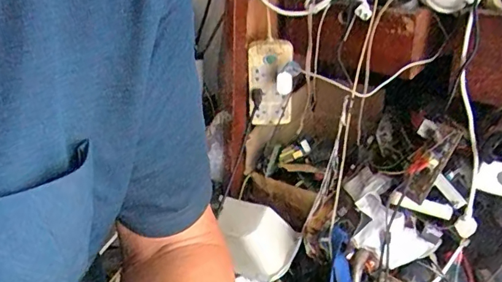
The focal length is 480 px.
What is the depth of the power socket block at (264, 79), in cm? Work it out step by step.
Opposite edges: (269, 39), (269, 125)
Real size ≈ 16.9 cm
Size in the image = 125 − 39 = 86 px
Depth = focal length × real size / size in the image = 480 × 16.9 / 86 = 94.3 cm
